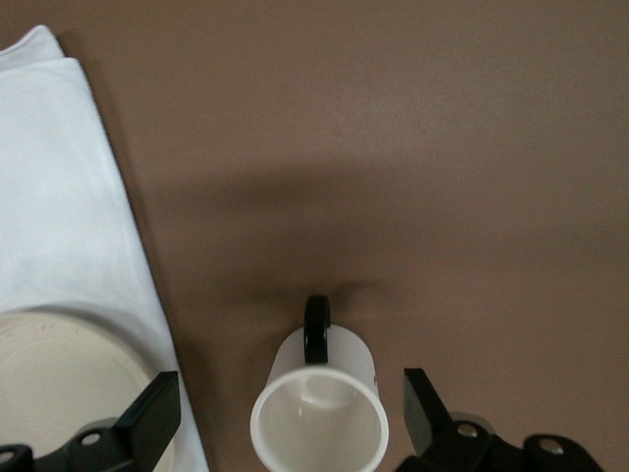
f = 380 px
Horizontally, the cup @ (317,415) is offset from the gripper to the right.
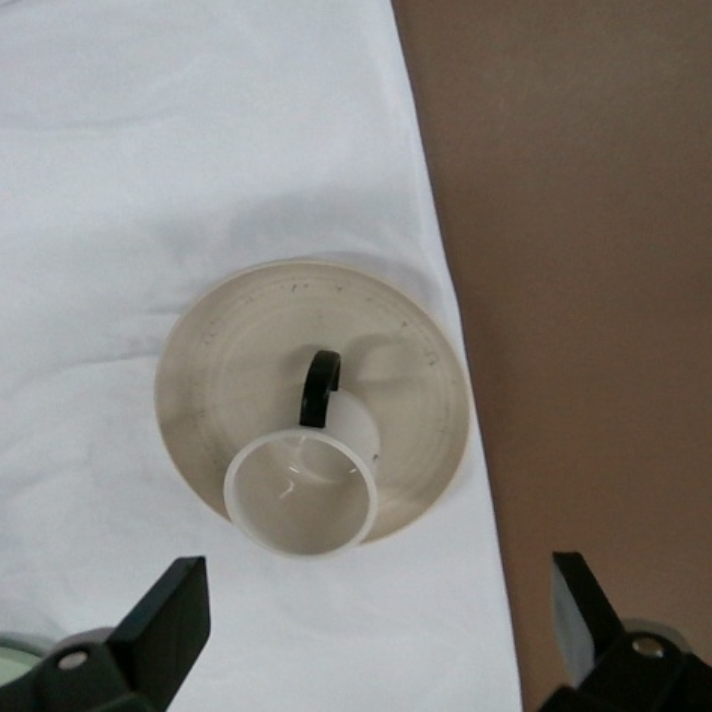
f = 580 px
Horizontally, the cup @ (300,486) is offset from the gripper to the left.
